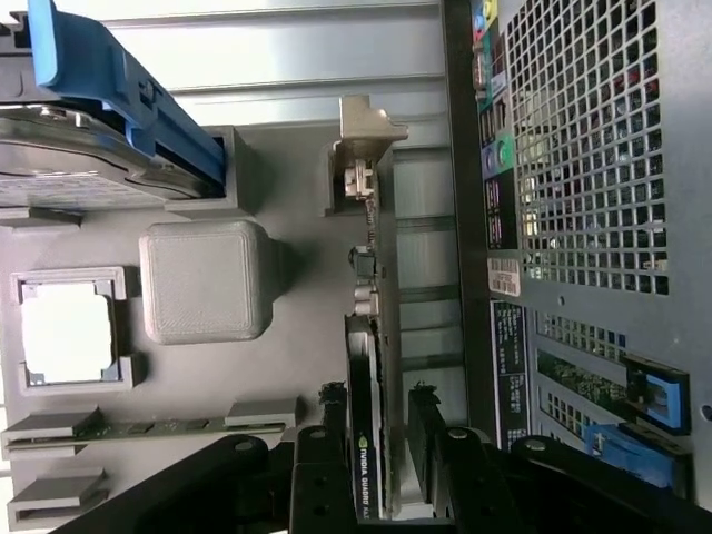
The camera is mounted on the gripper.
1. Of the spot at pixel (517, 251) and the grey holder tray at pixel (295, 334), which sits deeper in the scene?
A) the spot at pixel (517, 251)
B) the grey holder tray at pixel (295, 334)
B)
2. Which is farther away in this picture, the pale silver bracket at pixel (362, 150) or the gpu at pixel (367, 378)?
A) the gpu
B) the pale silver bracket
A)
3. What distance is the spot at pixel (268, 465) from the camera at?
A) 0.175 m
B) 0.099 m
B)
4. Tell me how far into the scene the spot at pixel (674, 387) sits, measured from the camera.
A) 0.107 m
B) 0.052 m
A)
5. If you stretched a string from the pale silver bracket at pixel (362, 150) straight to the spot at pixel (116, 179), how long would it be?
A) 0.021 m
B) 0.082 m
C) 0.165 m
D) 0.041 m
B)
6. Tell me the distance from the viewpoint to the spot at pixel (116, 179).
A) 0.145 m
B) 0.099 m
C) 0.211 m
A)
